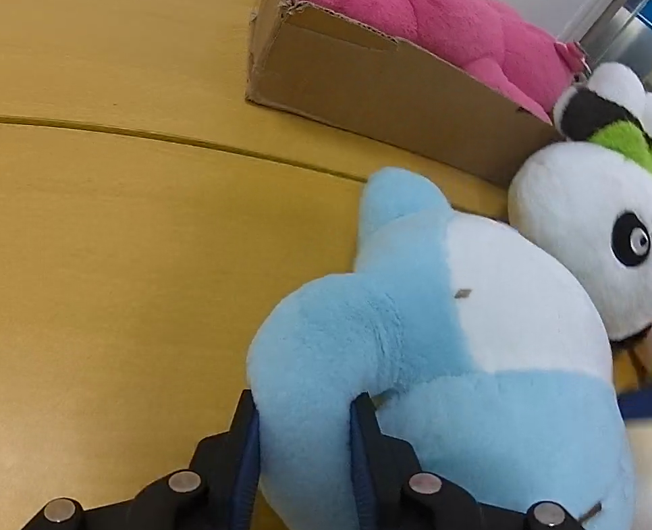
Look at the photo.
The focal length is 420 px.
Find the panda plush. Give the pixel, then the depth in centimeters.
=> 607,245, 20.5 cm
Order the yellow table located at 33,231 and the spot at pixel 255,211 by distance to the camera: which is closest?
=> The yellow table located at 33,231 is closer to the camera.
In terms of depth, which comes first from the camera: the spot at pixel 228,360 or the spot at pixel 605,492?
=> The spot at pixel 605,492, I think.
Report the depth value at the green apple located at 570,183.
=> This photo doesn't show any green apple.
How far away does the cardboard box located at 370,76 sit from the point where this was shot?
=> Estimated at 22.1 cm.
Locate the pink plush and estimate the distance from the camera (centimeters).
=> 438,22, 34.7 cm
